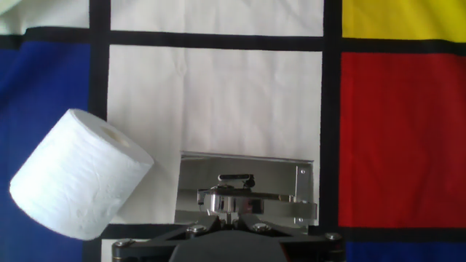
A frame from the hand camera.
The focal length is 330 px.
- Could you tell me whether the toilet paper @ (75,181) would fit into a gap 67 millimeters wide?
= no
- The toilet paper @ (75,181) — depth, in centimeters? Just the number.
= 34.1
